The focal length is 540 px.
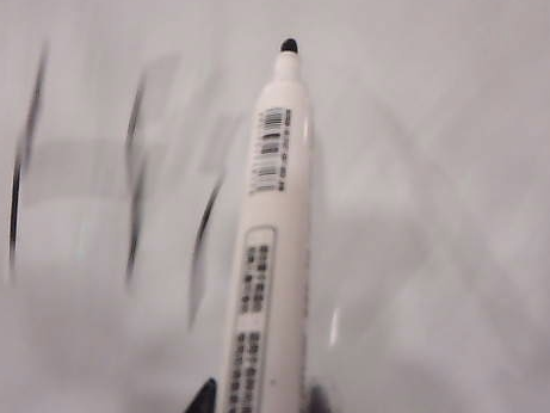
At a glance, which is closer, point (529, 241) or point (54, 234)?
point (529, 241)

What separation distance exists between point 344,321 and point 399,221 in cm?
5.2

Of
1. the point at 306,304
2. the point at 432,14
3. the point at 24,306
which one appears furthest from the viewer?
the point at 24,306

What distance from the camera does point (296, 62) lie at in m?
0.138

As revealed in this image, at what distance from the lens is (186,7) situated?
0.187 m

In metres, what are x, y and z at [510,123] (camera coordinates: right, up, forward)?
(0.077, 0.027, 0.174)

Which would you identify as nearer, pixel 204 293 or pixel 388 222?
pixel 388 222

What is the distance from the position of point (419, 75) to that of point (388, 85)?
11 mm

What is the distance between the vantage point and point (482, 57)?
0.168 meters

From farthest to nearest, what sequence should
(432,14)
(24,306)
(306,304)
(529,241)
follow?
1. (24,306)
2. (529,241)
3. (432,14)
4. (306,304)

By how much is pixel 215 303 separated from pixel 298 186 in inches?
5.29

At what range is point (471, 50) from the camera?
6.61 inches

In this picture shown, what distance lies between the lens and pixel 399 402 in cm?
23.3

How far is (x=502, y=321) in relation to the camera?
0.204 m

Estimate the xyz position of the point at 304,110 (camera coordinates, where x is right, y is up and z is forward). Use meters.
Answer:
(0.007, 0.023, 0.129)

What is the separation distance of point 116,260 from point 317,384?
10.3cm

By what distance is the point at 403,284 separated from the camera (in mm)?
209

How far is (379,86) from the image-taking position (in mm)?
180

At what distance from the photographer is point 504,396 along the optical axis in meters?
0.218

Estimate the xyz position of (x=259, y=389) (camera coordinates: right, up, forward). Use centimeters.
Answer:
(-0.2, -2.9, 8.8)

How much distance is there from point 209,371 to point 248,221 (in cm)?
16.3

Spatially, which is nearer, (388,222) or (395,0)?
(395,0)

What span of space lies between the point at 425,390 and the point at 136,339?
0.131 m
